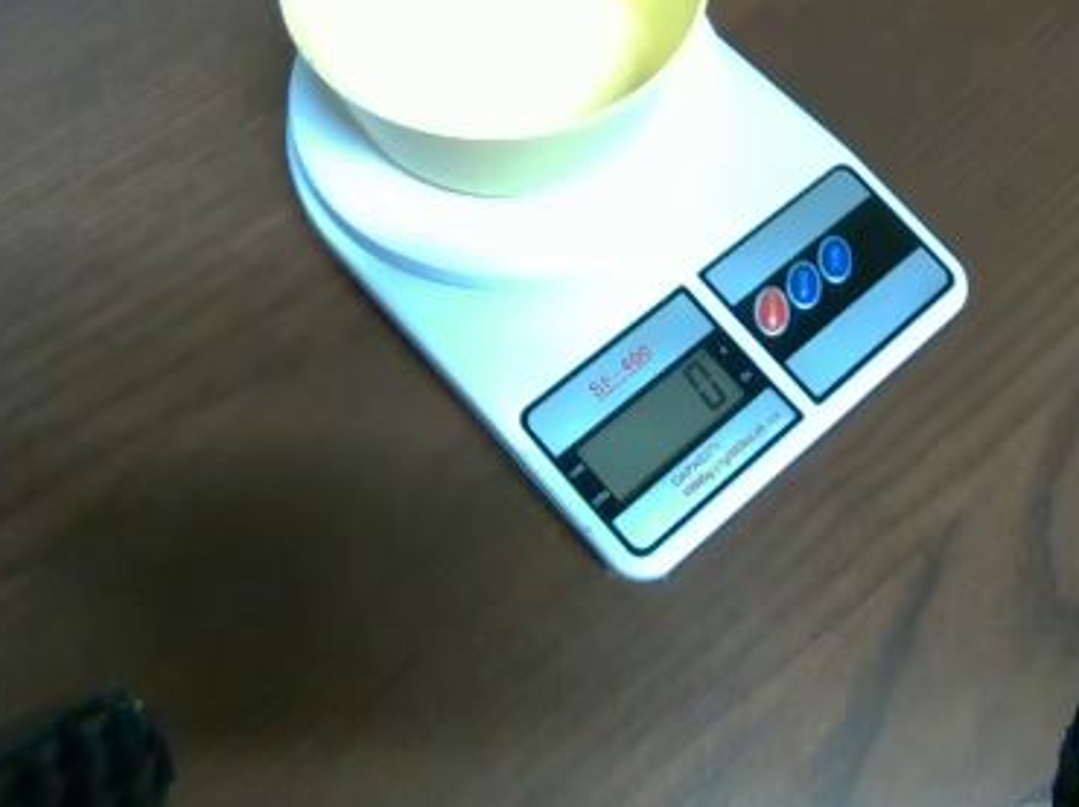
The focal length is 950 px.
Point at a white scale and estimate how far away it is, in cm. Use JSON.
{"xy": [660, 310], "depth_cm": 29.1}
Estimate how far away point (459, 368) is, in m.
0.281
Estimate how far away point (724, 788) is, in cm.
25.9
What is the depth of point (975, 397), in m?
0.308
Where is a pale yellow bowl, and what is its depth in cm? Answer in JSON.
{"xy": [491, 1], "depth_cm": 30.0}
